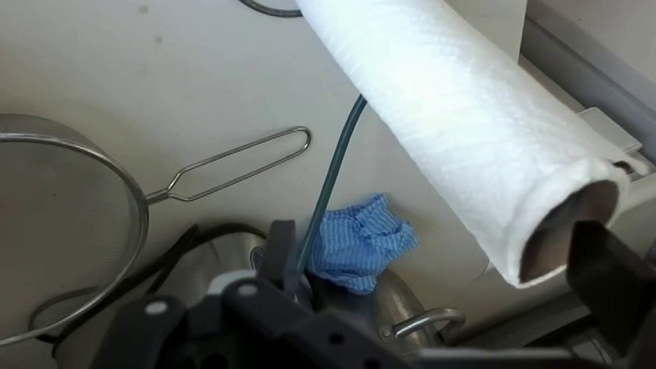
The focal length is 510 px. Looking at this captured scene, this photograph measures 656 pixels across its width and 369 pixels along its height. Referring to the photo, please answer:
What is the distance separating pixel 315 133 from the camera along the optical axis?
1.581 ft

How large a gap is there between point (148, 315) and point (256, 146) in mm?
365

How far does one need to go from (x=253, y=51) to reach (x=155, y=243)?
0.216 m

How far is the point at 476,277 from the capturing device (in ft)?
2.762

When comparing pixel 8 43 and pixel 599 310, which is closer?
pixel 599 310

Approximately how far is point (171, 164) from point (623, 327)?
38.1 centimetres

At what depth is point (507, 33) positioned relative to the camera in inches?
19.21

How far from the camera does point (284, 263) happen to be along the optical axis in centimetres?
13.1

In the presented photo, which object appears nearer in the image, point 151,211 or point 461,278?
point 151,211

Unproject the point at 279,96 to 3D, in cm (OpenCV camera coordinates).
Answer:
(-4.2, -7.6, 43.8)

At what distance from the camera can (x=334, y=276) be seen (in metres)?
0.588

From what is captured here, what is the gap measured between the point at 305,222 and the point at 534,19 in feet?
2.955

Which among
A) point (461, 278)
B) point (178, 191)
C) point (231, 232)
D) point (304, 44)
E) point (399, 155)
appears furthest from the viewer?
point (461, 278)

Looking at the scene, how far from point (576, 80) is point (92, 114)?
1.042 metres

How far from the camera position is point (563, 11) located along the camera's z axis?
3.587 ft

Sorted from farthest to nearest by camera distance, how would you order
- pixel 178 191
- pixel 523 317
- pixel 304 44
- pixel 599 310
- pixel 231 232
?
pixel 523 317 → pixel 231 232 → pixel 178 191 → pixel 304 44 → pixel 599 310

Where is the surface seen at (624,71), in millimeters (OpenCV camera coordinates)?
(580, -221, 983)

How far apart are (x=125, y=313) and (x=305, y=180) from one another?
0.414 m

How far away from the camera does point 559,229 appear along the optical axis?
6.29 inches

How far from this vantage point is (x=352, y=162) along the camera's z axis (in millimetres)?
539

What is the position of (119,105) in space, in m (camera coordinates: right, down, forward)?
(-0.157, -0.060, 0.387)

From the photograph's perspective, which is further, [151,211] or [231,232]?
[231,232]

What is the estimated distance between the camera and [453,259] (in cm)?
77.1
